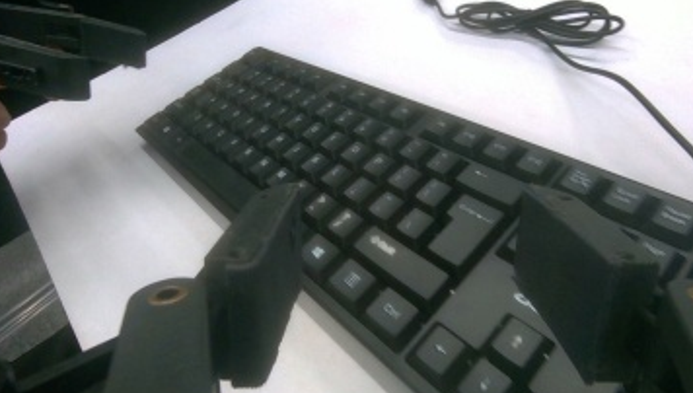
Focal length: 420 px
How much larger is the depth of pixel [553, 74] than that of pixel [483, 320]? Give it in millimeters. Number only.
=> 116
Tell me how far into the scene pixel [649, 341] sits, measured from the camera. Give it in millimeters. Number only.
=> 59
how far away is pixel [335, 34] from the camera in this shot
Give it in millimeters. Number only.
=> 402
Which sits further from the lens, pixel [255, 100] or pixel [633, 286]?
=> pixel [255, 100]
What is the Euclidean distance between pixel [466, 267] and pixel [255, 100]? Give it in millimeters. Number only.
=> 206
